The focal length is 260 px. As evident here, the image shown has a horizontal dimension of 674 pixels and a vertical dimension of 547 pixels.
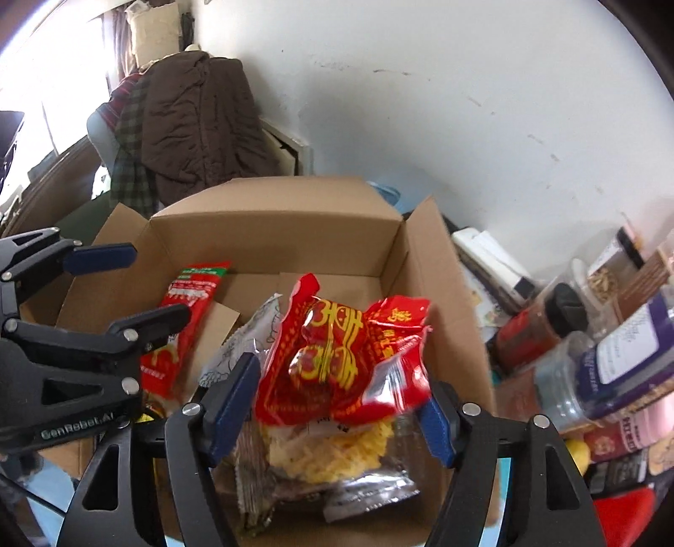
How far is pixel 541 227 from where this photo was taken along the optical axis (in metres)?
0.261

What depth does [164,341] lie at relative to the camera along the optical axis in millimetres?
108

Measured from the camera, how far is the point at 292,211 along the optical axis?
205mm

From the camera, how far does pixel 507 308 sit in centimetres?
27.8

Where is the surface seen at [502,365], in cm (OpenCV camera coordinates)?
(19.4, 8.9, 24.0)

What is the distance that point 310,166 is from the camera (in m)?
0.722

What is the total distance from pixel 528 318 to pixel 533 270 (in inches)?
5.38

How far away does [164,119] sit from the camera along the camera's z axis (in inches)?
16.62

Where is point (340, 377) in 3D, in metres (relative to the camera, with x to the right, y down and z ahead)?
(0.004, 0.044, 0.121)

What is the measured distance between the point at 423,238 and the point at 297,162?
69.1 cm

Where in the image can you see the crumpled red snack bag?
(345, 357)

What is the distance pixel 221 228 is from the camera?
0.214m

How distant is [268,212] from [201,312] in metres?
0.100

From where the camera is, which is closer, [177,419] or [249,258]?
[177,419]

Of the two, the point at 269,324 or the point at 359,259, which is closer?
the point at 269,324

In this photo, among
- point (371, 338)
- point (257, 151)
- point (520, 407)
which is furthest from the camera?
point (257, 151)

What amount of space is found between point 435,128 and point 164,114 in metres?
0.590

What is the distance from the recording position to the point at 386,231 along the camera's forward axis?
219 millimetres
